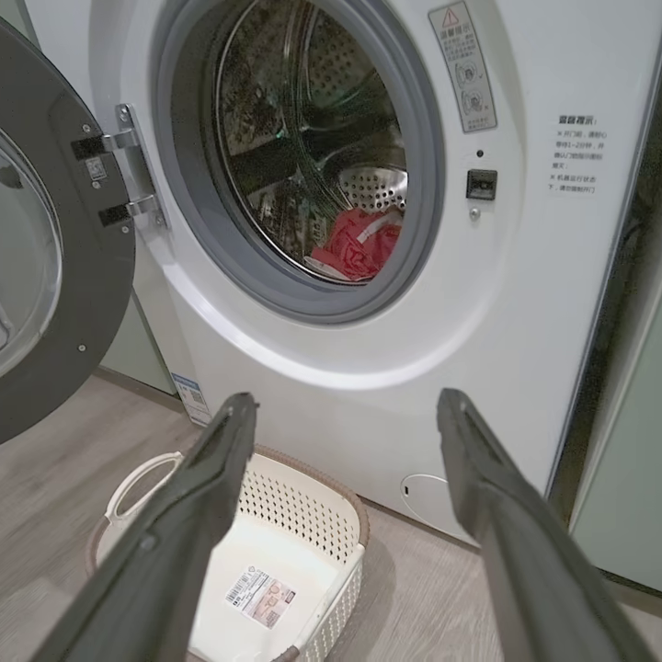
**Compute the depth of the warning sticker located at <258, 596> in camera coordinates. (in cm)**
57.1 centimeters

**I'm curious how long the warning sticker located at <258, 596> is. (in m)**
0.075 meters

